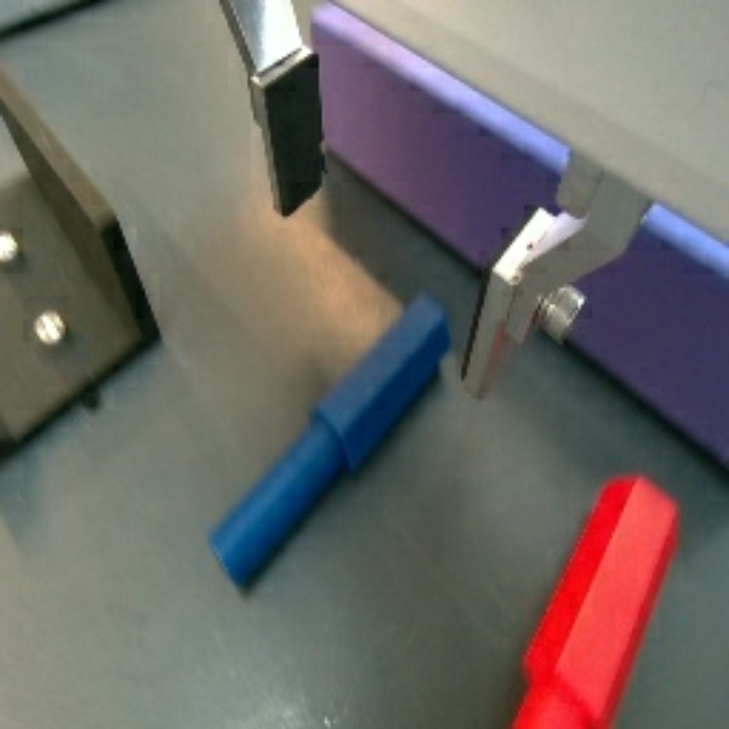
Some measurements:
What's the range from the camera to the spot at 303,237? 0.215 m.
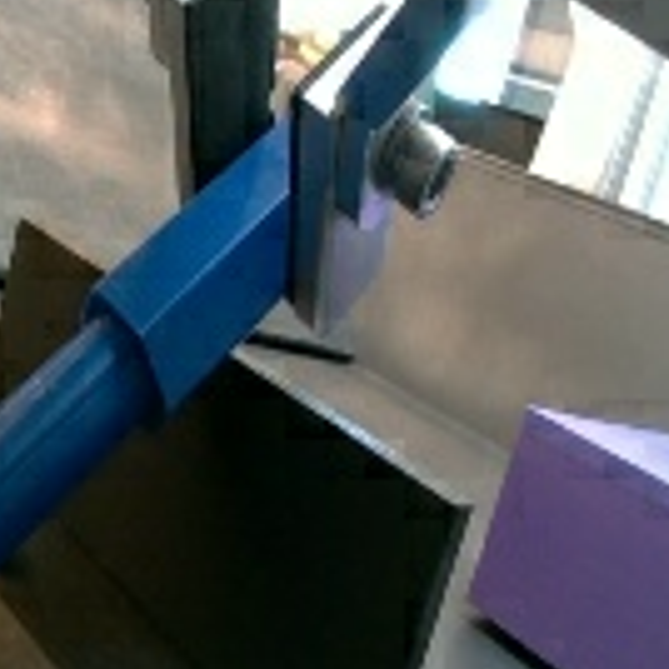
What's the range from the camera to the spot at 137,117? 0.476 m.
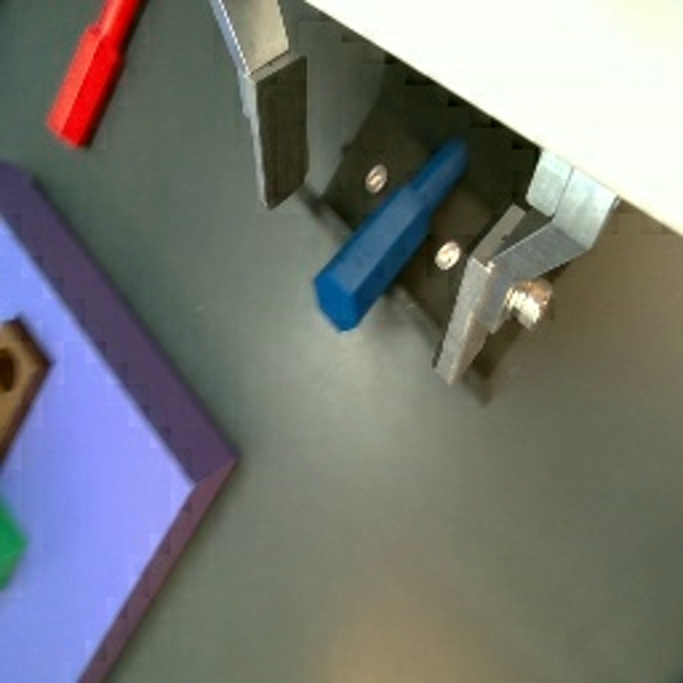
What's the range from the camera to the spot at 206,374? 0.270 m.
